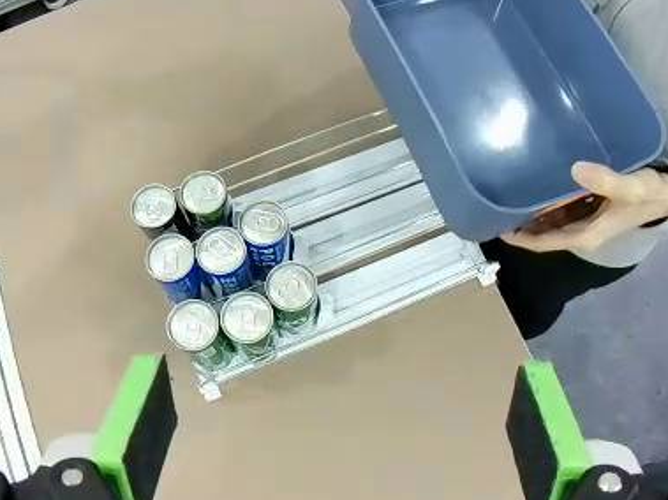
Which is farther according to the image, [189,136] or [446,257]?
[189,136]

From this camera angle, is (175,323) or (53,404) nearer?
(175,323)

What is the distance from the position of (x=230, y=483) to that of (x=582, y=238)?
47.0cm

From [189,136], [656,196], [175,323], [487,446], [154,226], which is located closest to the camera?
[656,196]

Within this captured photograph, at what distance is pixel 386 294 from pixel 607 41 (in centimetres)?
39.3

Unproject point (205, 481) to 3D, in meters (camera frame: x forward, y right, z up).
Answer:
(0.690, -0.147, -0.269)

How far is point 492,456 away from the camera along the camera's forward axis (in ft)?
2.309

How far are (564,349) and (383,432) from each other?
3.604 ft

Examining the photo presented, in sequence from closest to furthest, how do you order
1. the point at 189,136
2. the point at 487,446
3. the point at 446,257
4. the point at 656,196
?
the point at 656,196
the point at 487,446
the point at 446,257
the point at 189,136

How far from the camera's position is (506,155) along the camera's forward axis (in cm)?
57.1

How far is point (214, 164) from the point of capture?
82.5 cm

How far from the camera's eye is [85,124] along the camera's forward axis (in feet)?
2.775

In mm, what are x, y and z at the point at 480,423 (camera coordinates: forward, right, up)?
(717, 171, -206)

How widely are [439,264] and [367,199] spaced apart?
0.124 metres

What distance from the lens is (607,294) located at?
1.701 m

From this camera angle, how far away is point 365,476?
2.283ft

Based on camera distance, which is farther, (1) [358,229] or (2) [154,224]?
(1) [358,229]

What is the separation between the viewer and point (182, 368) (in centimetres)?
73.3

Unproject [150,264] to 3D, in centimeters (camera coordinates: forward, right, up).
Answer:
(63.0, -18.7, -1.7)

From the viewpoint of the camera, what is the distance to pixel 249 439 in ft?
2.324

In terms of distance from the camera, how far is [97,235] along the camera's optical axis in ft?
2.591

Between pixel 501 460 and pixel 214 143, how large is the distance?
547 millimetres

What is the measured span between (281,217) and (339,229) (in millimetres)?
151
